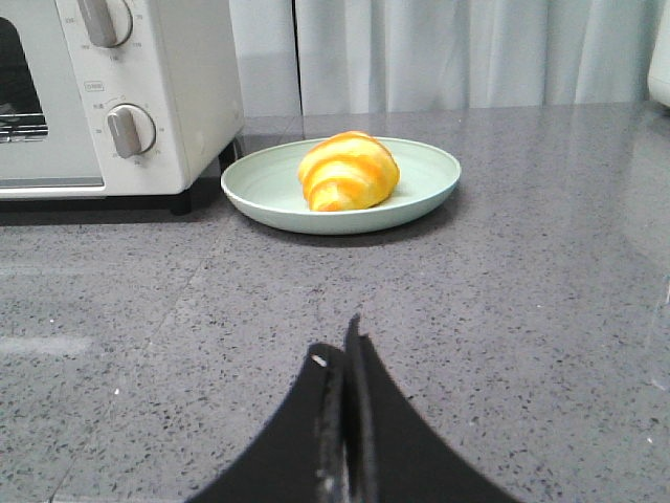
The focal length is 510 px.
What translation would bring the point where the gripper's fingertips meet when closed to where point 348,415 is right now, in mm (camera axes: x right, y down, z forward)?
(0, 1, -21)

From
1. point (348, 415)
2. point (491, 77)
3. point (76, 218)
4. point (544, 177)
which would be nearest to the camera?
point (348, 415)

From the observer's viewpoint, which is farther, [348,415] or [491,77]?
[491,77]

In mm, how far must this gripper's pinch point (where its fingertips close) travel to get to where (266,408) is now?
121

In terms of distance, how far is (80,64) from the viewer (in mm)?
358

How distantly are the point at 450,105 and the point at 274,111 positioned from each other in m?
0.253

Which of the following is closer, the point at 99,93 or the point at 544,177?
the point at 99,93

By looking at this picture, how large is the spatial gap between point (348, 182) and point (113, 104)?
0.578ft

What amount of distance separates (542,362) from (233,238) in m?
0.229

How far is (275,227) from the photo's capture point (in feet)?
1.240

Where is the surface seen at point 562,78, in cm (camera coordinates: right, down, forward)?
(31.7, -22.1, 71.4)

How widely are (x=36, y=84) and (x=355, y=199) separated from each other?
24.2 cm

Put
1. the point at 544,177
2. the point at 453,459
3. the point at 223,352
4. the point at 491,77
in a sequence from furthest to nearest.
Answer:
the point at 491,77, the point at 544,177, the point at 223,352, the point at 453,459

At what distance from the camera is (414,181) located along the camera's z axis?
1.496 ft

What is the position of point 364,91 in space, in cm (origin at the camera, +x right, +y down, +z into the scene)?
(4.6, -20.8, 72.7)

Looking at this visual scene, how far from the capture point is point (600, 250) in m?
0.337

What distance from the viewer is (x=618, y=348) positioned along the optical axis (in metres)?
0.249

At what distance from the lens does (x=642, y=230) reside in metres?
0.360

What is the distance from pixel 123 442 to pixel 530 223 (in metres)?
0.301

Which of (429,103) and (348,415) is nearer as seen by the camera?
(348,415)

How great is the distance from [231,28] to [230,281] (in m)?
0.311

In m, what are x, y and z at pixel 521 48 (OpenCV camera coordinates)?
(0.254, -0.254, 0.694)

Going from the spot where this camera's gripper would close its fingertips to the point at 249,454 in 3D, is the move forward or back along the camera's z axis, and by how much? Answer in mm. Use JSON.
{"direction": "back", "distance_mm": 44}

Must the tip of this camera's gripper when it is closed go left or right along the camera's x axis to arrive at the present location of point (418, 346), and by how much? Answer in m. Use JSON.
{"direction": "right", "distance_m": 0.040}

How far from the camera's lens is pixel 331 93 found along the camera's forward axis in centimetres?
73.7

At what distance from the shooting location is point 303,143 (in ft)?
1.684

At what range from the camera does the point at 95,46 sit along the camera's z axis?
35.1 cm
